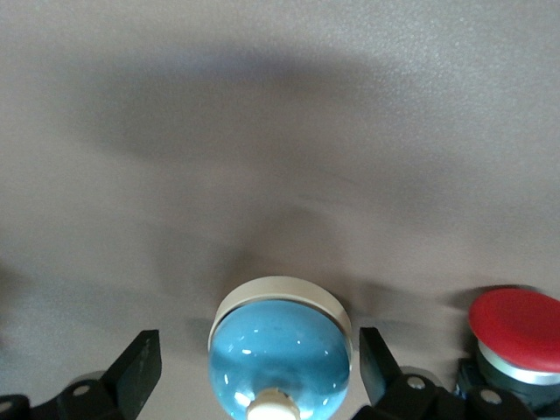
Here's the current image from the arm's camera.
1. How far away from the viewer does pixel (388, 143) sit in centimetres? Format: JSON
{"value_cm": 11.8}
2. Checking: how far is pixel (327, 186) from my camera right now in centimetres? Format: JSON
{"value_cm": 12.5}
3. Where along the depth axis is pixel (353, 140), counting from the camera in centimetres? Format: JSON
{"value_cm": 11.9}
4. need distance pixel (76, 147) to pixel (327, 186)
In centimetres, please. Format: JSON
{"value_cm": 9.7}
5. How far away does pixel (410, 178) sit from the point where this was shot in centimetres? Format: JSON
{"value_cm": 12.1}
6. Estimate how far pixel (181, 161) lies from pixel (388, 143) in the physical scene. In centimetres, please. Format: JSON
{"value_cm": 7.5}
